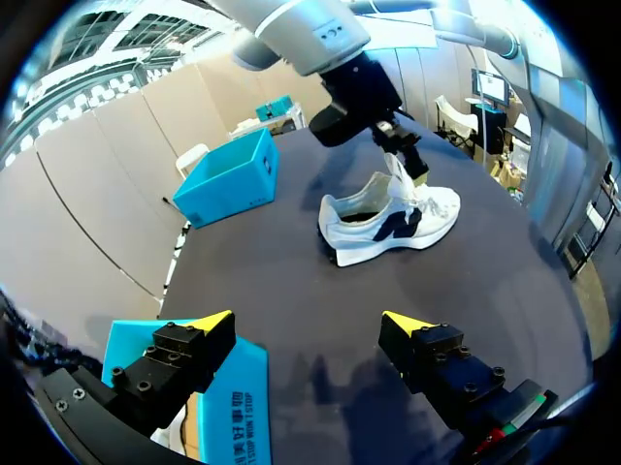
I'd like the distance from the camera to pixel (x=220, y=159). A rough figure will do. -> about 80 cm
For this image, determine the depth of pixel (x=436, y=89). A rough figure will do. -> about 155 cm
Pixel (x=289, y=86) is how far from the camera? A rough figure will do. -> about 190 cm
